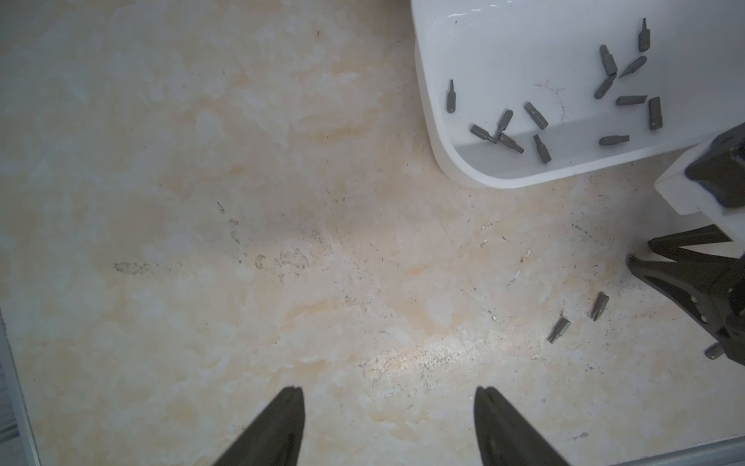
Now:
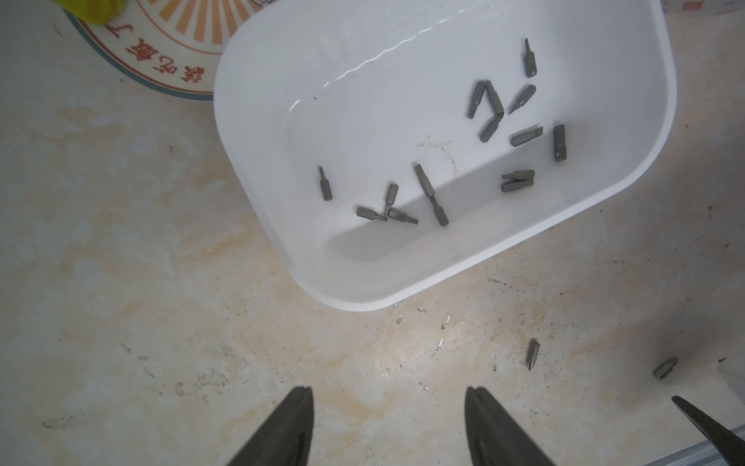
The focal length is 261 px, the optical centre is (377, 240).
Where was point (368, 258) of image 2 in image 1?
hidden
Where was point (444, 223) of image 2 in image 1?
[545, 160]
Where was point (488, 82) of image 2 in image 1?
[604, 46]
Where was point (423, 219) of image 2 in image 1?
[528, 151]
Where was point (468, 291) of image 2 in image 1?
[552, 230]
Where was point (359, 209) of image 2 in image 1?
[474, 127]
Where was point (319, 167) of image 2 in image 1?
[451, 80]
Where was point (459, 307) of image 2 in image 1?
[540, 244]
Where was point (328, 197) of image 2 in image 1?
[451, 109]
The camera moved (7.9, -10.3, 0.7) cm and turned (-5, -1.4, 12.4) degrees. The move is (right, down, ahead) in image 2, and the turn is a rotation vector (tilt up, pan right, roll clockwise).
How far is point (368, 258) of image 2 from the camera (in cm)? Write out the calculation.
Same point in image 1: hidden, so can't triangulate
Estimated depth ≈ 21.3 cm
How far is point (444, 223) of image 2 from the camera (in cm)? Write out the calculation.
Same point in image 1: (545, 160)
Lens distortion: small
With the camera's turn undone = (545, 160) rotated by (5, 1.4, -12.4) degrees = (536, 96)
Disparity in y = 96 − 223 = -127 px
Pixels from centre = 96 − 240 = -144 px
Depth = (focal length × move down − pixels from centre × move ahead) / disparity = (261 × (-10.3) − (-144) × 0.7) / (-127) = (-2688.3 − (-100.8)) / (-127) = -2587.5 / (-127) = 20.4 cm
